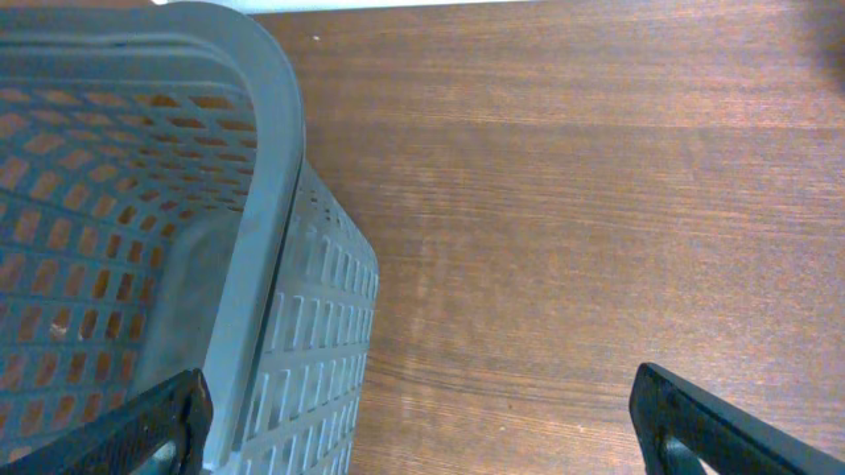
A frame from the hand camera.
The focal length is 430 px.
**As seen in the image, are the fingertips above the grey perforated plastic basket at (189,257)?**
no

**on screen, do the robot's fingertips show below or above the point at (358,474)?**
above

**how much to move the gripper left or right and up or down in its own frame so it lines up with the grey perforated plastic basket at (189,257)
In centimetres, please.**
25.0 centimetres left, 14.6 centimetres down

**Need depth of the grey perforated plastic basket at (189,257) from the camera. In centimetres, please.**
45.3 centimetres

